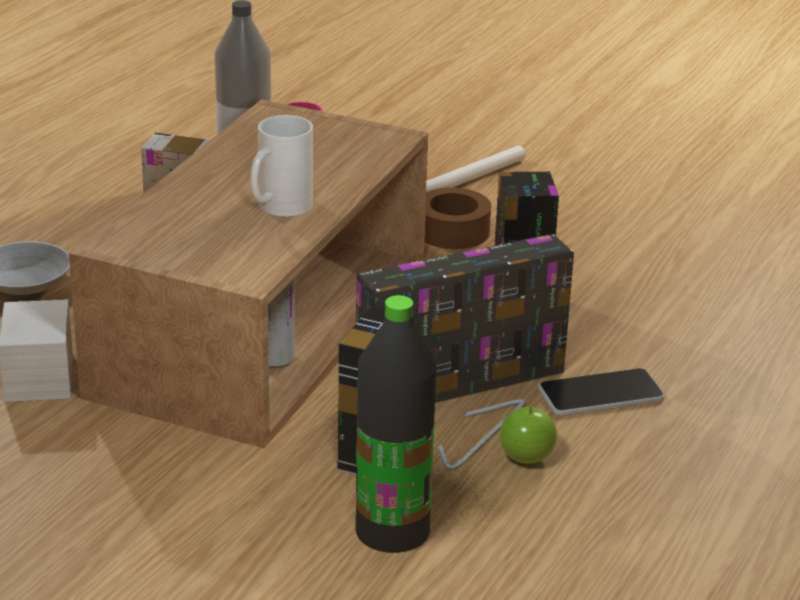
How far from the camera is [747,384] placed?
2.35 meters

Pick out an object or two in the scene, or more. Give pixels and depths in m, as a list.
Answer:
- mug (284,166): 2.237 m
- phone (600,391): 2.312 m

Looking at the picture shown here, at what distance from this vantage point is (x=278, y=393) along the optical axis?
89.63 inches

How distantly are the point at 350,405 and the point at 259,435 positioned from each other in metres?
0.15

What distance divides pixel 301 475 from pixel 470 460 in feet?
0.70

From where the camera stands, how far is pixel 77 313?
7.262ft

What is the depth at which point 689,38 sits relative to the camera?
11.301 ft

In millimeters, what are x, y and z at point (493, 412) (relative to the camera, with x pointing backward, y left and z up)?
(-2278, -122, -147)

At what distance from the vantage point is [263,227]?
2.25 meters

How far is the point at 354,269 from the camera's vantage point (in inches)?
101.16

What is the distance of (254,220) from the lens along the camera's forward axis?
7.418ft

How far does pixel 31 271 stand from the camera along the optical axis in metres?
2.56

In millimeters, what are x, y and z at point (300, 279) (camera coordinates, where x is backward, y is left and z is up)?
(-2539, 145, 30)

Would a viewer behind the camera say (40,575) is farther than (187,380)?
No

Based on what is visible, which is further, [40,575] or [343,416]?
[343,416]

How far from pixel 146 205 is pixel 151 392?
252 millimetres

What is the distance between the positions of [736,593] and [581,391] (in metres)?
0.42
